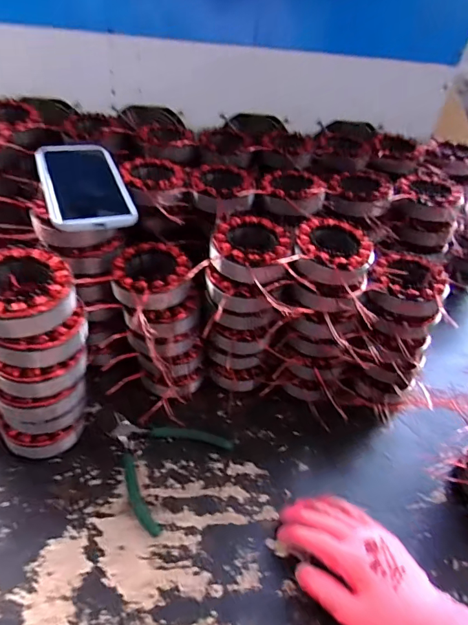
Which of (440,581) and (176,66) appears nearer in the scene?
(440,581)

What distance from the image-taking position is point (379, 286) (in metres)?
0.483

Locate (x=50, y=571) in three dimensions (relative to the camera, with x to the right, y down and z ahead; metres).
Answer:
(-0.173, 0.244, 0.400)

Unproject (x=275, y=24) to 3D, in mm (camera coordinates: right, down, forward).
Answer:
(61, -420, 621)

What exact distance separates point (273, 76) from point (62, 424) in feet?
1.945

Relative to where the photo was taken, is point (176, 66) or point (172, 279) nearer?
point (172, 279)

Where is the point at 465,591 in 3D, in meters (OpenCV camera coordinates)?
(0.231, 0.277, 0.423)

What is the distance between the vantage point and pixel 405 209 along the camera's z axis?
0.567 metres

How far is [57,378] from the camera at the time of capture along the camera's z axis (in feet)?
1.355

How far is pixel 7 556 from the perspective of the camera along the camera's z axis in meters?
0.403

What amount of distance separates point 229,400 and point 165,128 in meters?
0.440

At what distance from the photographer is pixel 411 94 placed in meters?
0.682

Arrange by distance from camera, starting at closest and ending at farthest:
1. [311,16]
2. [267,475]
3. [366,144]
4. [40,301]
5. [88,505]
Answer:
1. [40,301]
2. [88,505]
3. [267,475]
4. [311,16]
5. [366,144]

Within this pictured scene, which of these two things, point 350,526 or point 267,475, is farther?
point 267,475

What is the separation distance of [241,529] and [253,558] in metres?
0.030

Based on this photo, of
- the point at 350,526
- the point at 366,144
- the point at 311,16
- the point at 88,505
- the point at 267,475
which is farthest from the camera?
the point at 366,144

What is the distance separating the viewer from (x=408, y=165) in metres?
0.660

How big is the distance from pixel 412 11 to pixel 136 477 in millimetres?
724

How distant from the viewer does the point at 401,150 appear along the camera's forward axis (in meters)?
0.679

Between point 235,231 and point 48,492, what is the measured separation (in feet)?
1.140

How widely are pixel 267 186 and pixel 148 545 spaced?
439 millimetres

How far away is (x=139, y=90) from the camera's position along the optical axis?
659 millimetres

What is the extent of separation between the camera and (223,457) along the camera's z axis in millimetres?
504
